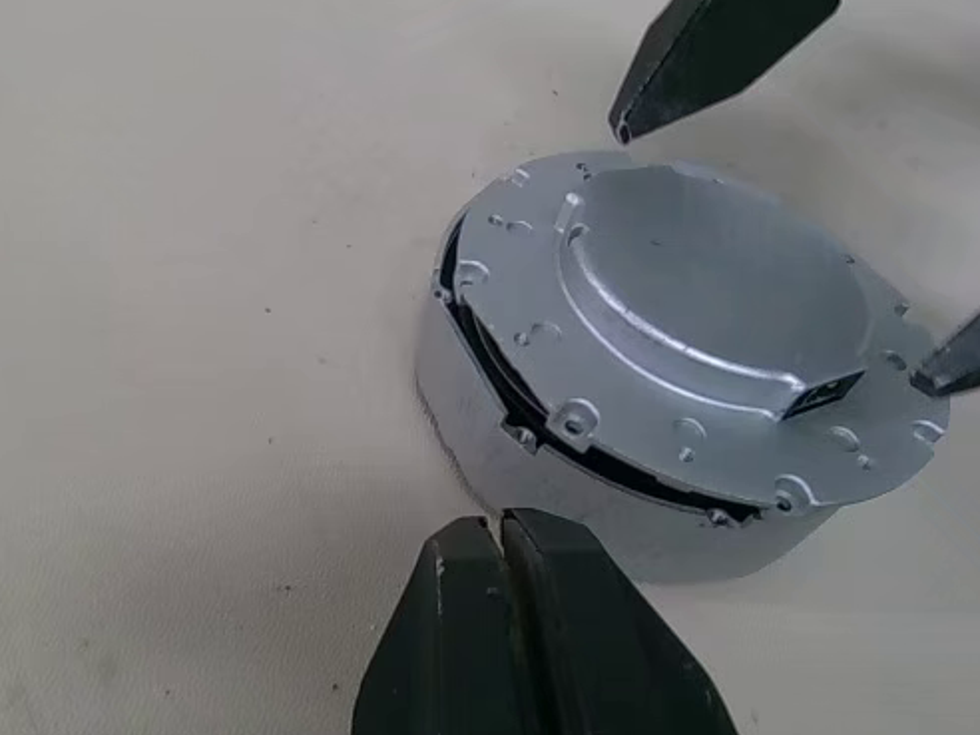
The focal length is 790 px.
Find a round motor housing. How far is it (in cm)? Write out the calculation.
Location: (566, 477)
Edge pixels: (436, 260), (901, 483)
Size in the image = √((901 - 436)² + (483 - 260)²) = 516 px
Actual size ≈ 8.7 cm
Depth = focal length × actual size / size in the image = 790 × 8.7 / 516 = 13.3 cm
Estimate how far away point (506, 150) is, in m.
0.210
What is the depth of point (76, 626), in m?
0.125
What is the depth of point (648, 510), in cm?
12.6
